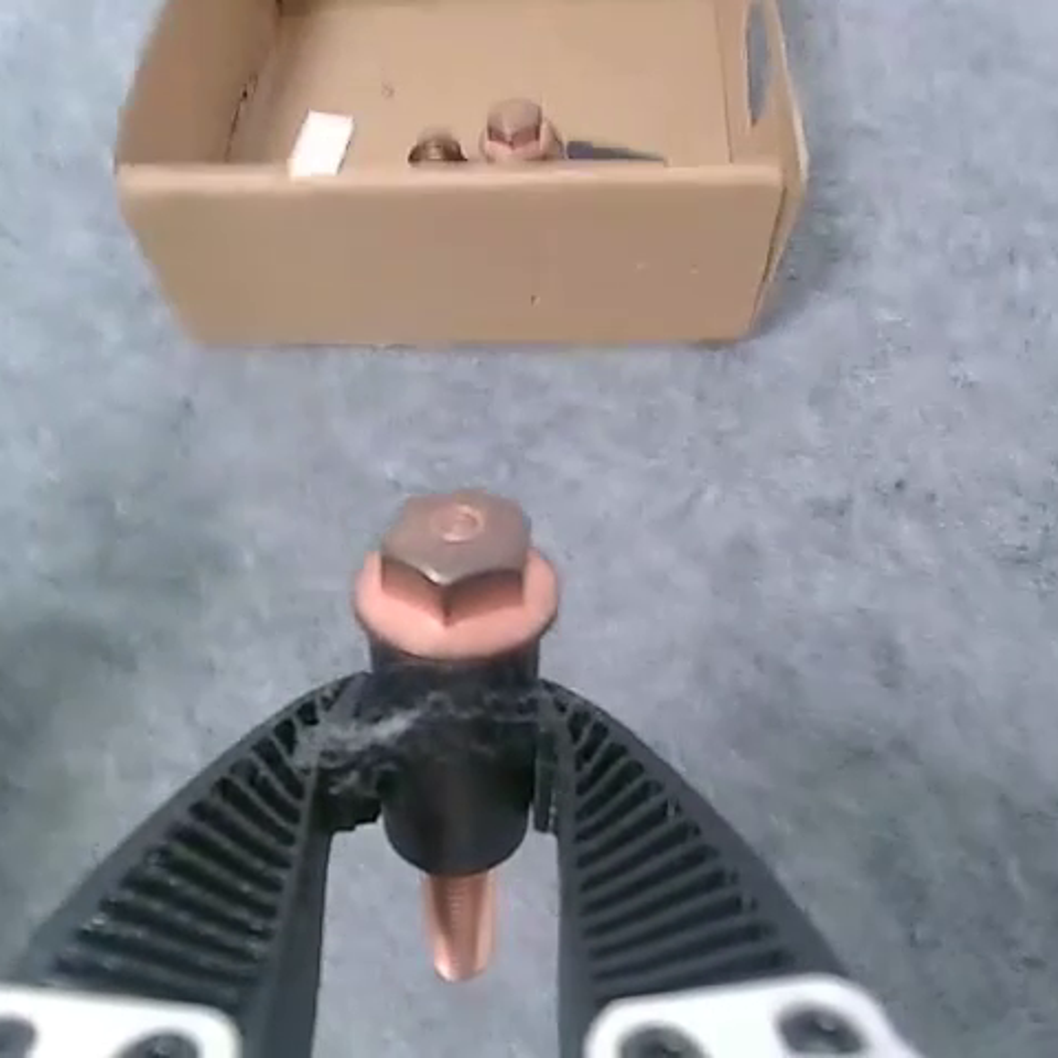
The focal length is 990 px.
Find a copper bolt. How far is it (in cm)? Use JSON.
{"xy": [455, 578], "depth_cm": 10.9}
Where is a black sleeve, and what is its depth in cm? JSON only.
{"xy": [441, 803], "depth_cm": 11.9}
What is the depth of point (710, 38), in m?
0.389
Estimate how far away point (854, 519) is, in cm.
28.8
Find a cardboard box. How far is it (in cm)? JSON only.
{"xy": [441, 254], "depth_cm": 29.0}
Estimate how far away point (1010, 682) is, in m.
0.263
